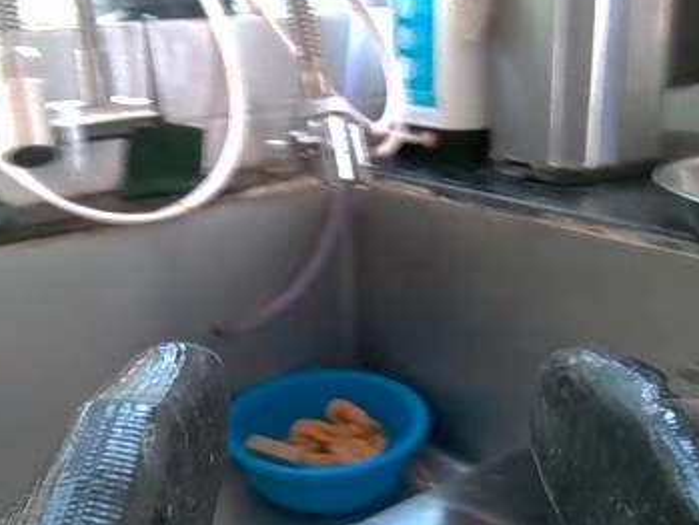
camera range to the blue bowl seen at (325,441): 649 mm
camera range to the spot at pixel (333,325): 722 mm
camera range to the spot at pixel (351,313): 722 mm
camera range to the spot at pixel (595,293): 508 mm
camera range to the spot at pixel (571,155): 599 mm
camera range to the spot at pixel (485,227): 578 mm
